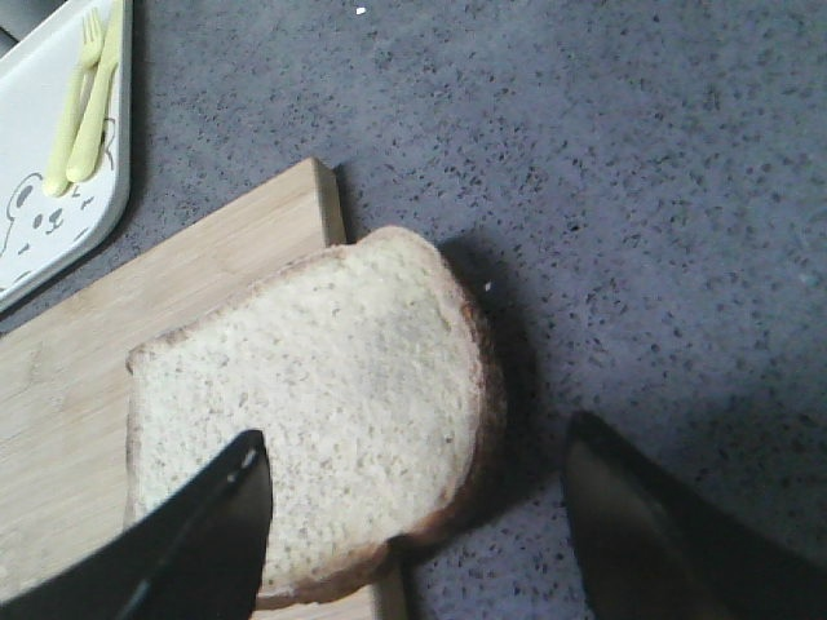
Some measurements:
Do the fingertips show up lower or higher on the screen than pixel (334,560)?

The fingertips are higher in the picture.

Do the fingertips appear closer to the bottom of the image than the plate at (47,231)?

Yes.

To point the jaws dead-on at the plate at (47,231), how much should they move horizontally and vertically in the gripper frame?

In the gripper's frame, pointing the fingers straight at the plate at (47,231) calls for a shift of 0.224 m left and 0.029 m down.

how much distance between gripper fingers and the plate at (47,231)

The plate at (47,231) lies roughly 0.357 m from the fingertips.

